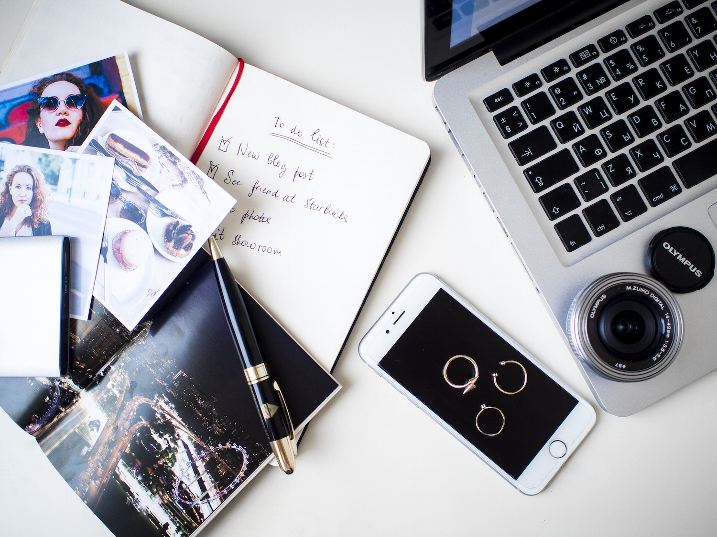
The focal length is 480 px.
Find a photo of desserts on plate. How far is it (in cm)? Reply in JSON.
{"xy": [149, 213], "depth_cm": 27.0}
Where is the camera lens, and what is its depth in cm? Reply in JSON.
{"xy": [626, 326], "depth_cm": 26.2}
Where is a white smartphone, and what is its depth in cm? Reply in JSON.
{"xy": [485, 402], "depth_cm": 28.5}
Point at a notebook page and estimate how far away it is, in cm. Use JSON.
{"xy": [309, 203], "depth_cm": 28.2}
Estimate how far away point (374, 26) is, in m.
0.30
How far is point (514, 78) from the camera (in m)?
0.26
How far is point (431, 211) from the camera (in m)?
0.29
